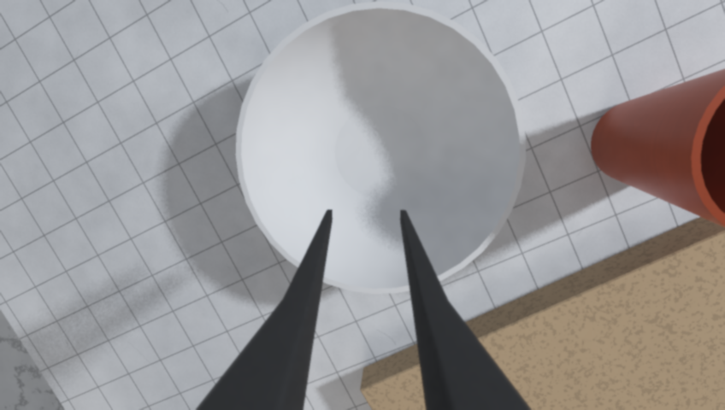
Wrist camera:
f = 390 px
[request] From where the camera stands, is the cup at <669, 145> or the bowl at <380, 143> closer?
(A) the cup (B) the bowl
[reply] A
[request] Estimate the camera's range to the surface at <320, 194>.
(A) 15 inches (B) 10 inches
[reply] B
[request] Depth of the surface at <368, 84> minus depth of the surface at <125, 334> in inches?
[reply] -2 inches.
